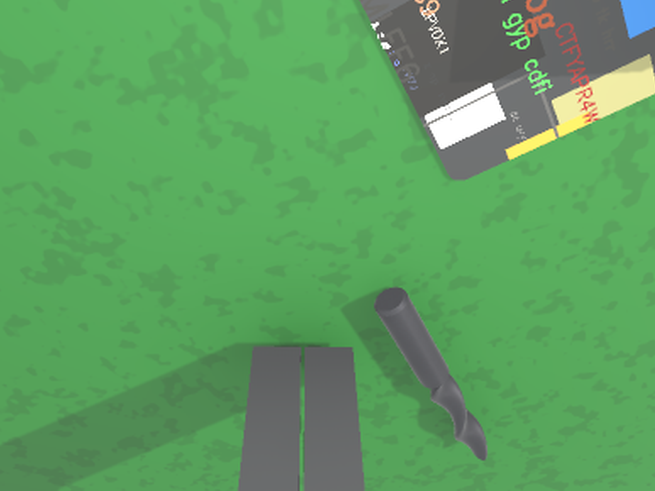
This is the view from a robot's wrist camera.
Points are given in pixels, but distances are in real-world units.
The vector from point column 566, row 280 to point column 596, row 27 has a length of 7 cm.
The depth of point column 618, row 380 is 18 cm.
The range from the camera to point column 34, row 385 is 16 cm.
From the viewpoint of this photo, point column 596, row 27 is 10 cm away.
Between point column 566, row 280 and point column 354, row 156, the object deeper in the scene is point column 566, row 280.
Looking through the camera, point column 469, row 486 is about 21 cm away.
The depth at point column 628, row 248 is 14 cm.
